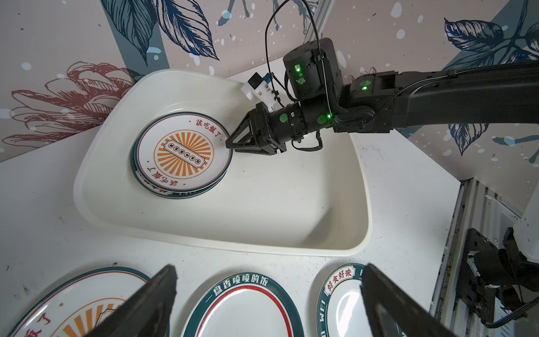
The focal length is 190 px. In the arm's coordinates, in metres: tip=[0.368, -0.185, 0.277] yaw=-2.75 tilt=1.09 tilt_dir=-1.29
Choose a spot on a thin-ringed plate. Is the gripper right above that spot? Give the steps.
Thin-ringed plate: at (246, 305)
Where the gripper would land: (231, 297)
Error right in the image ≈ 0.024 m
Error up in the image ≈ -0.010 m
Image right, in the arm's axes = (cos(yaw), sin(yaw)) = (cos(-2.75), sin(-2.75)) = (-0.924, -0.382)
Image up, in the arm's axes = (-sin(yaw), cos(yaw)) = (0.382, -0.924)
Move = error right * image right + error up * image up = 0.024 * (-0.924, -0.382) + (-0.010) * (0.382, -0.924) = (-0.026, 0.000) m
Target = tip + move = (0.368, -0.185) + (-0.026, 0.000) = (0.342, -0.185) m
Length of the move = sqrt((-0.026)^2 + 0.000^2) = 0.026 m
Lined up (within 0.02 m)? 0.026 >= 0.02, so no
